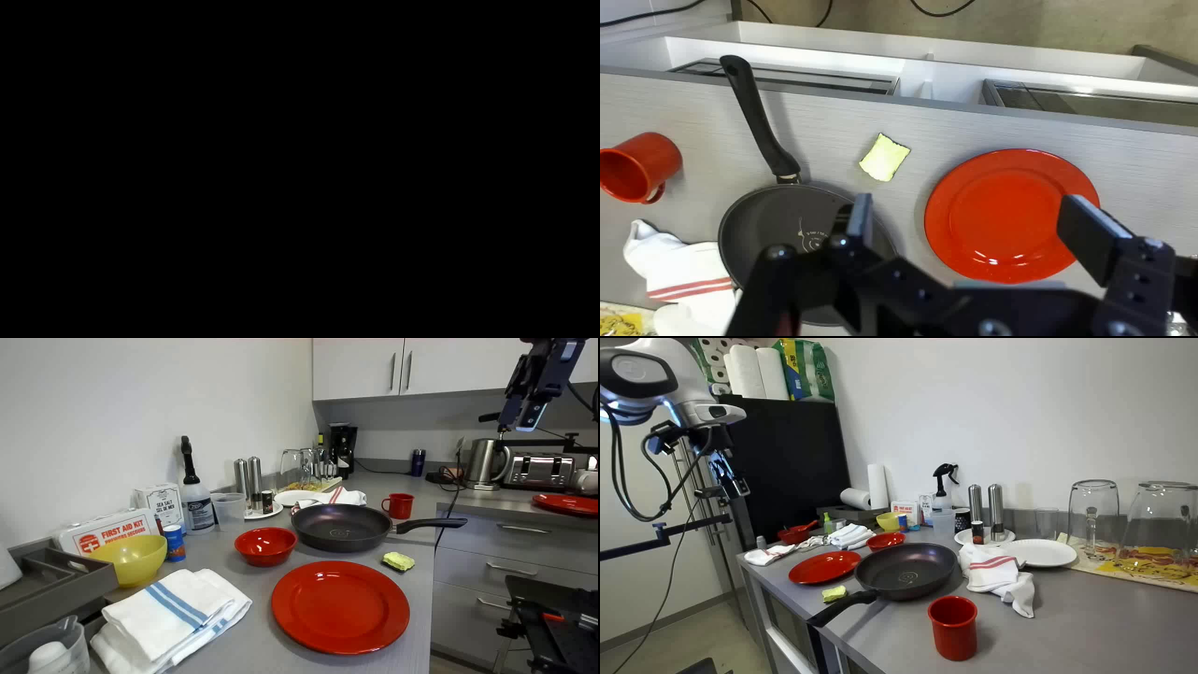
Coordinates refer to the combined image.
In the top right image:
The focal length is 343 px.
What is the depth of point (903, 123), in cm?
50.2
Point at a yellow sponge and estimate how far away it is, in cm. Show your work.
Pixel: (885, 157)
Opposite edges: (870, 177), (895, 141)
Size in pixels = √((895 - 870)² + (177 - 141)²) = 44 px
Actual size ≈ 6.7 cm
Distance from the camera = focal length · actual size / size in pixels = 343 · 6.7 / 44 = 52.2 cm
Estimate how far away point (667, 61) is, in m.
0.935
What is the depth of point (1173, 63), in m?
1.046
